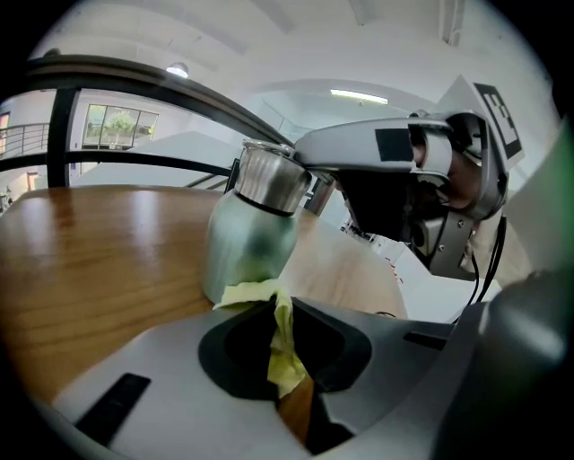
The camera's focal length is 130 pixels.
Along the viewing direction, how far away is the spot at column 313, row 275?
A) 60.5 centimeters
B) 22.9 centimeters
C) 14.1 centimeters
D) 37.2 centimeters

B

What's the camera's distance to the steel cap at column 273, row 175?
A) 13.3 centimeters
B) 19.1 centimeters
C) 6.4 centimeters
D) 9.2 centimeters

D

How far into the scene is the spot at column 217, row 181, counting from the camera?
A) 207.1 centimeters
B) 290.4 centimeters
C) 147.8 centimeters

A

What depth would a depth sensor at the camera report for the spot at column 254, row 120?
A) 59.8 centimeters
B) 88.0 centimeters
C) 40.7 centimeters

C

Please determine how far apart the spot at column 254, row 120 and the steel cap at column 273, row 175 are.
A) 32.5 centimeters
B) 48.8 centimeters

B

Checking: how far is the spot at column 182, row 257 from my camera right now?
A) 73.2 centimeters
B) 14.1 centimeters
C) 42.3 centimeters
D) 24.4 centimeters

B

